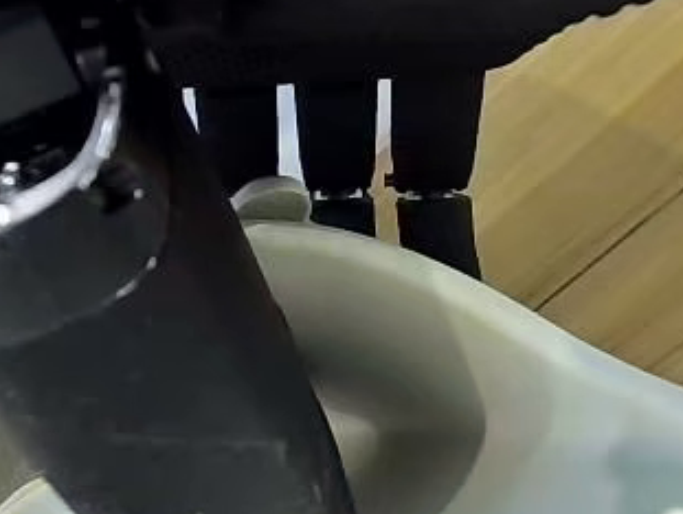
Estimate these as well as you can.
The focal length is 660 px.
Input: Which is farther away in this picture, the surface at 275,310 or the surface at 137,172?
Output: The surface at 275,310
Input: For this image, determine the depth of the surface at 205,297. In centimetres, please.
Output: 6.3 centimeters
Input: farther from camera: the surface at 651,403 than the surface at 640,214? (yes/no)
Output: No
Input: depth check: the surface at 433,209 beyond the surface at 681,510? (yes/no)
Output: Yes
